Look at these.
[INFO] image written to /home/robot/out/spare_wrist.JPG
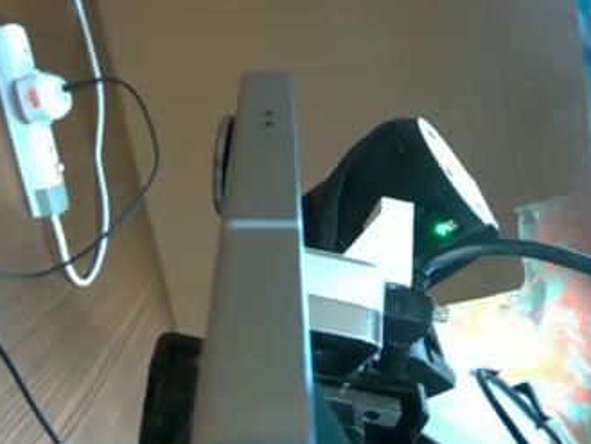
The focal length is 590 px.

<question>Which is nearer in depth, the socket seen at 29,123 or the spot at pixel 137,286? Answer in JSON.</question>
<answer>{"answer": "socket seen at 29,123"}</answer>
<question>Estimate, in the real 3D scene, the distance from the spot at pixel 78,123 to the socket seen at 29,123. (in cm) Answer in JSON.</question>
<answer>{"answer_cm": 20.0}</answer>
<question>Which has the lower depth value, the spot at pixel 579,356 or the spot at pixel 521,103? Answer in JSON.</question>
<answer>{"answer": "spot at pixel 521,103"}</answer>
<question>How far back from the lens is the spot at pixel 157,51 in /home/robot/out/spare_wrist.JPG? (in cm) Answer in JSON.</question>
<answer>{"answer_cm": 95.5}</answer>
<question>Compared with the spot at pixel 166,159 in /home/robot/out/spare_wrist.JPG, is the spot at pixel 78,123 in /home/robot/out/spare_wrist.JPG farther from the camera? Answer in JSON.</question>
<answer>{"answer": false}</answer>
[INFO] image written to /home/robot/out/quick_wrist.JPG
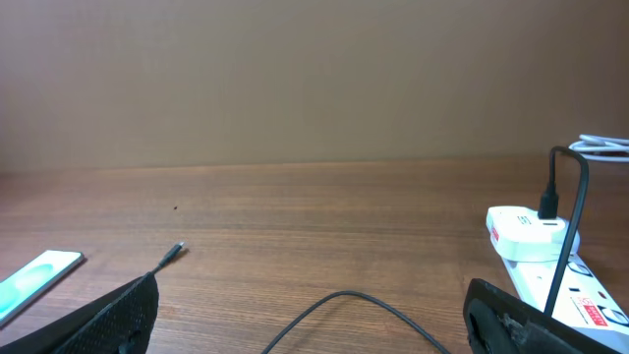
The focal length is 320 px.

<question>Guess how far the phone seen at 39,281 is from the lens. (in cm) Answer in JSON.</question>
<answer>{"answer_cm": 39.0}</answer>
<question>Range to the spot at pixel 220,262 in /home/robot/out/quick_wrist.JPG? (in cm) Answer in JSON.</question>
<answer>{"answer_cm": 39.6}</answer>
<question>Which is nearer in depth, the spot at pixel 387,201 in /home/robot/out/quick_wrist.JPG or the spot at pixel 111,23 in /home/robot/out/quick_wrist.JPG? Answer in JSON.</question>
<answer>{"answer": "spot at pixel 387,201 in /home/robot/out/quick_wrist.JPG"}</answer>
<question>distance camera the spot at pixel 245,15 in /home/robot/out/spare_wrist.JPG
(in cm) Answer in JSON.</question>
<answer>{"answer_cm": 94.1}</answer>
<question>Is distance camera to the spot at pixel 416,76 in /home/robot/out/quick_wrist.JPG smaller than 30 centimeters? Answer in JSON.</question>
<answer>{"answer": false}</answer>
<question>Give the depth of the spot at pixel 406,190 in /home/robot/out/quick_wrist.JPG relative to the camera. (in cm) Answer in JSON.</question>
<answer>{"answer_cm": 50.2}</answer>
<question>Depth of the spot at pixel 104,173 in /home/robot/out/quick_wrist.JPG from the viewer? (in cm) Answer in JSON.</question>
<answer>{"answer_cm": 72.5}</answer>
